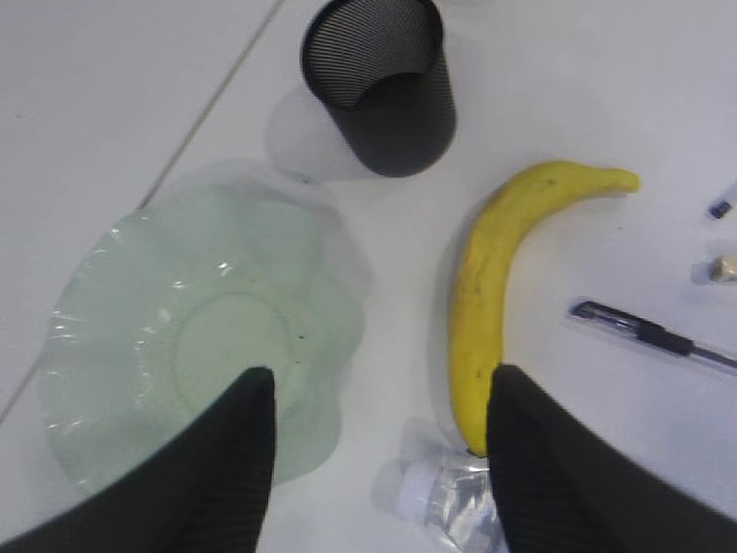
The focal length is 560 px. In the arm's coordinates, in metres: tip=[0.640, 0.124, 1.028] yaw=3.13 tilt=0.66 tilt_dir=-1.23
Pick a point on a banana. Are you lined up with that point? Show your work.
Banana: pixel (548, 187)
Going straight down, the gripper lands at: (473, 403)
Gap right in the image: about 0.051 m
Gap up in the image: about 0.130 m
Image right, in the arm's axes = (cos(yaw), sin(yaw)) = (cos(3.13), sin(3.13)) = (-1.000, 0.012)
Image up, in the arm's axes = (-sin(yaw), cos(yaw)) = (-0.012, -1.000)
Move = gap right * image right + gap up * image up = 0.051 * (-1.000, 0.012) + 0.130 * (-0.012, -1.000) = (-0.053, -0.129) m
New position = tip + move = (0.640, 0.124) + (-0.053, -0.129) = (0.587, -0.005) m
Length of the move = sqrt((-0.053)^2 + (-0.129)^2) = 0.139 m
Lined up (within 0.02 m)? 0.139 >= 0.02, so no
